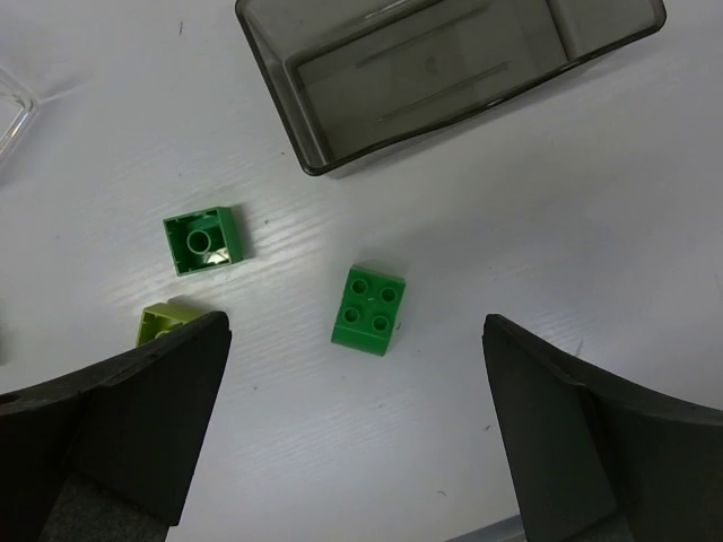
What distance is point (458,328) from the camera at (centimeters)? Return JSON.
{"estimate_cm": 25.8}
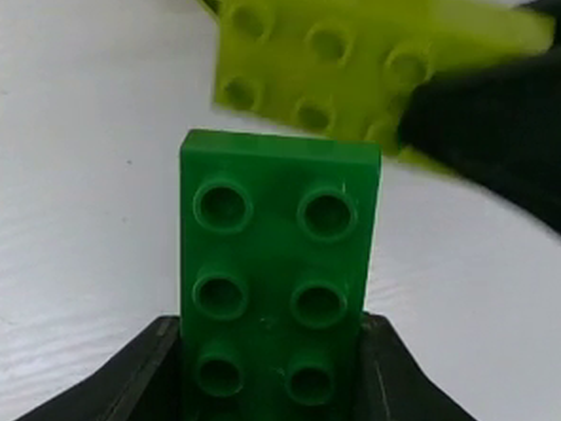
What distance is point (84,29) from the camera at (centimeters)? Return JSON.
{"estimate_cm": 23.9}
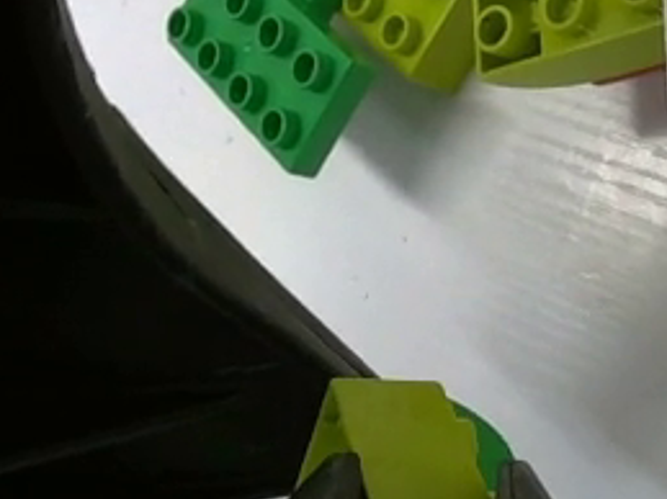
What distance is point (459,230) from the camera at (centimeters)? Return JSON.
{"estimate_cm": 25.6}
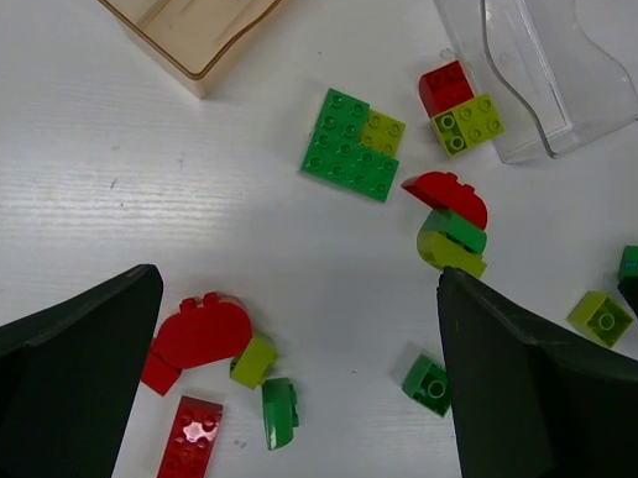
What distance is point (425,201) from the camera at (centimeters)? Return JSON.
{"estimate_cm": 37.7}
